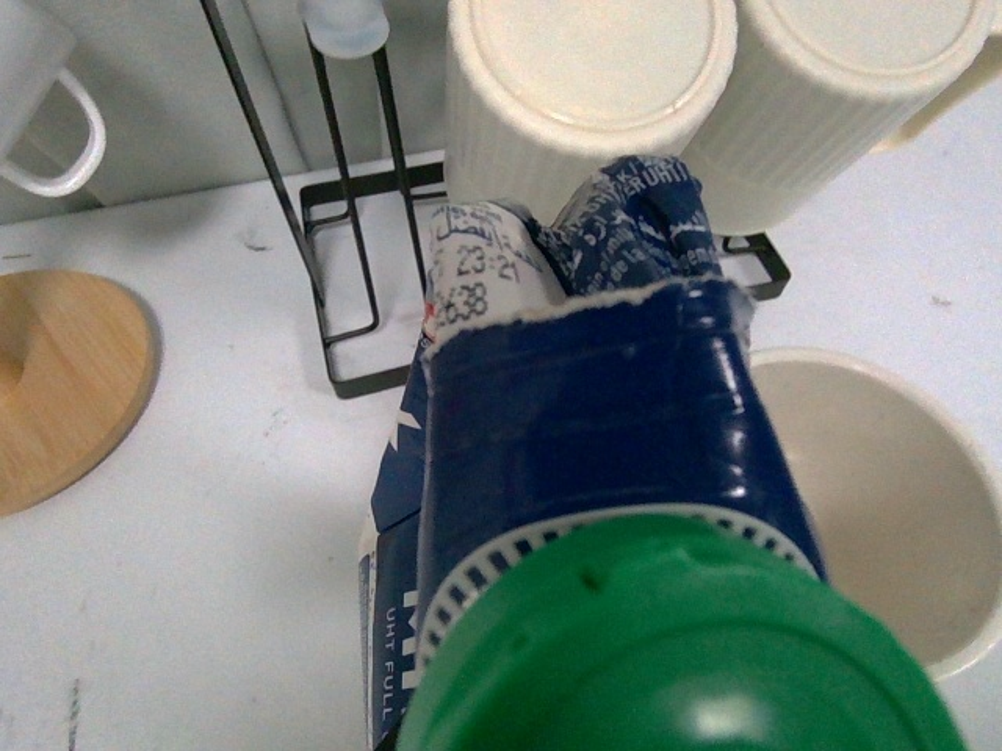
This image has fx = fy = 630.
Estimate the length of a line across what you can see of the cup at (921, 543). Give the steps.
Real size ~ 9.4 cm
Edge pixels: (849, 357), (969, 666)
Size in pixels = sqrt((969 - 849)**2 + (666 - 357)**2) = 331 px
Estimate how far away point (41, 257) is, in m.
0.322
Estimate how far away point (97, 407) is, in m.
0.263
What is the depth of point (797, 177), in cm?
20.9
